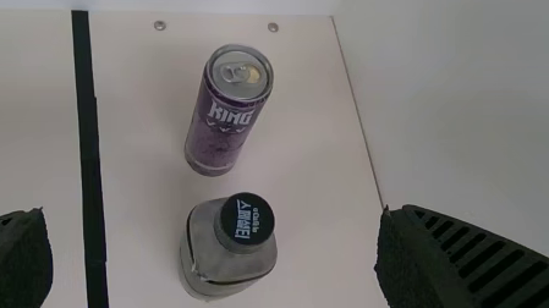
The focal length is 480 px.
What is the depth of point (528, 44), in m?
0.353
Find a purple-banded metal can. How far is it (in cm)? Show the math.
Position in the image: (236, 87)
Edges: (198, 103), (256, 118)
Size in the image = √((256 - 198)² + (118 - 103)²) = 60 px
Real size ≈ 5.0 cm
Distance = focal length × real size / size in the image = 480 × 5.0 / 60 = 40.0 cm
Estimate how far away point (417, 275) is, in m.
0.087
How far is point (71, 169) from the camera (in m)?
0.478
